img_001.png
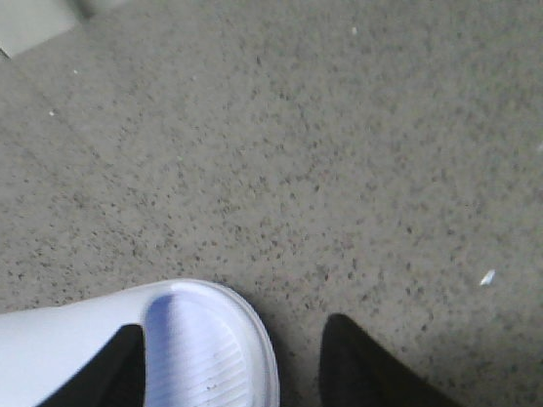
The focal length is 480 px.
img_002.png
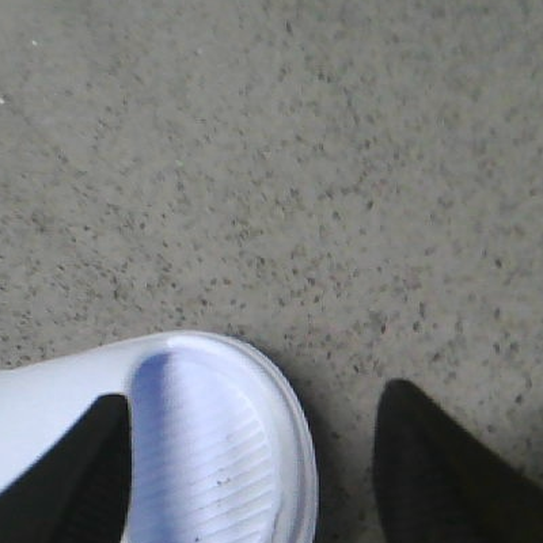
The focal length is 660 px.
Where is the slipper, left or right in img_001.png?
Left.
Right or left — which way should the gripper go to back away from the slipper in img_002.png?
Right.
